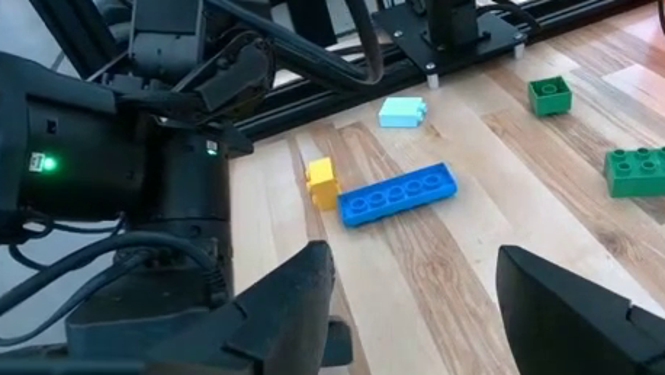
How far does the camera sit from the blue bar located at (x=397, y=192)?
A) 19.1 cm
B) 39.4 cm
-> B
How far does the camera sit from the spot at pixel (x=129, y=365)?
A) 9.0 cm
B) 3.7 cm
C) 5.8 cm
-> B
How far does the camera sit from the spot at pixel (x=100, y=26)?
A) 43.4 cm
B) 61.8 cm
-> A
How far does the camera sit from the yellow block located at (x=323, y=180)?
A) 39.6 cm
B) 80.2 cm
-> A
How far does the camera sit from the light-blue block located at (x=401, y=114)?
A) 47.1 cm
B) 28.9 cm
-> A
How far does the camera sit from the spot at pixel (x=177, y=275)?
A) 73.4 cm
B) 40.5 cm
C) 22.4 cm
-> C
